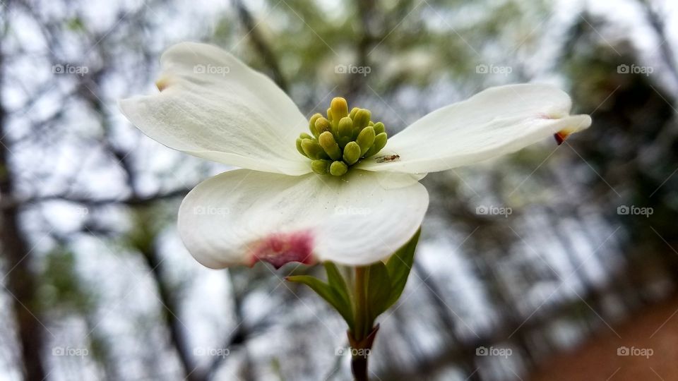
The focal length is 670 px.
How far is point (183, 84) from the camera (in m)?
0.112
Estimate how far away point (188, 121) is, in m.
0.106
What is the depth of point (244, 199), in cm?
9.6
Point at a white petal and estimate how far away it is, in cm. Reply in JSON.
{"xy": [297, 218], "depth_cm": 9.2}
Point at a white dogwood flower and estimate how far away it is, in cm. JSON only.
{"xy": [325, 145], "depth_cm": 11.0}
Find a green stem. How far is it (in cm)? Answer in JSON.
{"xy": [361, 303], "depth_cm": 9.7}
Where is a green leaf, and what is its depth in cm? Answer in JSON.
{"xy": [401, 268], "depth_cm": 9.6}
